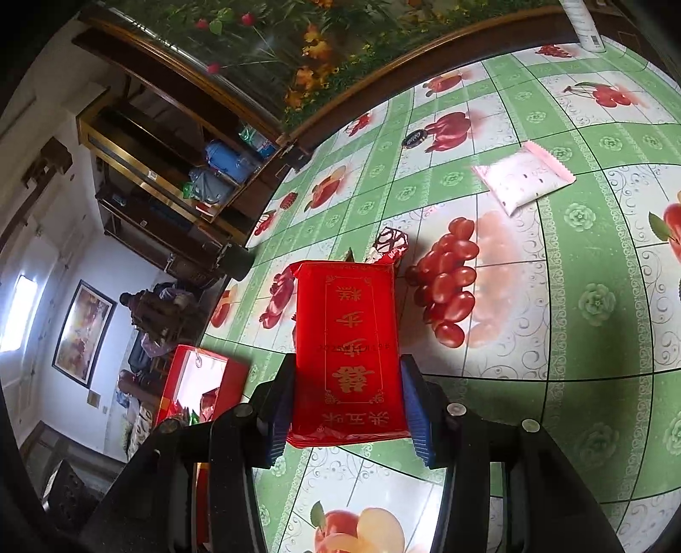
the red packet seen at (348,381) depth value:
4.3 in
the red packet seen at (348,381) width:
1.8 in
